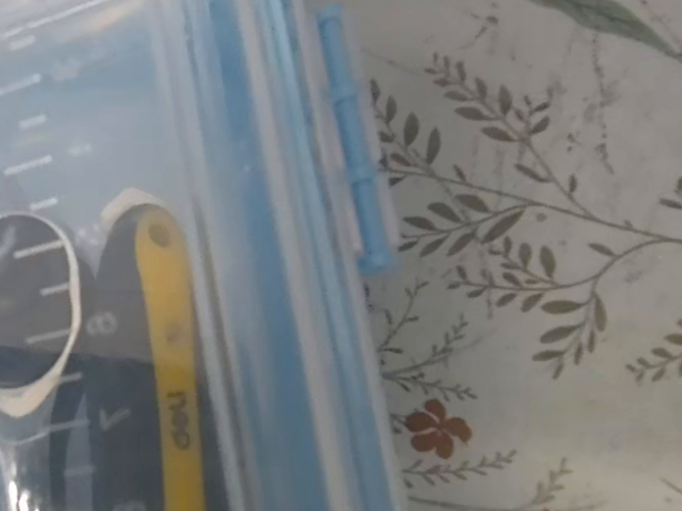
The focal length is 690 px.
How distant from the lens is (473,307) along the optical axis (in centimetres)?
20.0

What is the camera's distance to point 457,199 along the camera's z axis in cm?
20.6

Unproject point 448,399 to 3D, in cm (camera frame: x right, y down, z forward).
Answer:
(2.6, 3.6, 19.6)

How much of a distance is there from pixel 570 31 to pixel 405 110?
4.4cm

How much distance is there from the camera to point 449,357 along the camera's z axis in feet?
0.65

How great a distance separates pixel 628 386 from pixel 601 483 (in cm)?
2.4

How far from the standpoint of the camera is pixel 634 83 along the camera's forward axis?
21.1 centimetres

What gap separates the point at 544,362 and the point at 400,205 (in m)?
0.05

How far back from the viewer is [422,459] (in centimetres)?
19.3

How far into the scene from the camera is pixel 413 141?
0.21 m

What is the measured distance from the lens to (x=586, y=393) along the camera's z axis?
19.6 cm

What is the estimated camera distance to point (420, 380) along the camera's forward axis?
19.7 cm

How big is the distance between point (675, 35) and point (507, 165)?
0.05 m

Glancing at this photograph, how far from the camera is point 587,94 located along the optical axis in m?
0.21

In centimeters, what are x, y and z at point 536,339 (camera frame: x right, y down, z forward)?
(4.6, 2.1, 19.8)

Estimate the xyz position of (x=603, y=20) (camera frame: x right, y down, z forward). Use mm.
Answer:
(63, -56, 214)
